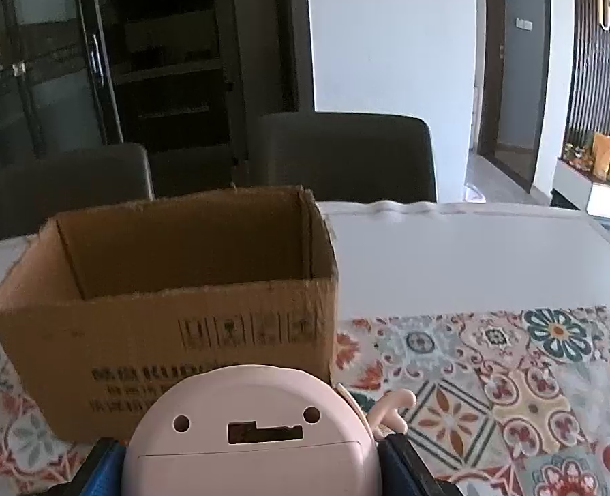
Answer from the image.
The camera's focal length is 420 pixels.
[request] From where this photo was taken, how far away is the spot at 143,339? No need to be exact.
[reply] Approximately 231 millimeters.
[request] I'd like to know the distance between the spot at 572,278 and the spot at 255,266. No need to be exact.
[reply] Close to 455 millimeters.
[request] the spot at 294,268 vs the spot at 572,278, which is further away
[reply] The spot at 572,278 is more distant.
[request] Range to the spot at 118,432? No need to be exact.
[reply] Roughly 280 millimeters.
[request] Depth reading at the spot at 255,266? No need to be exact.
[reply] Looks like 378 millimeters.
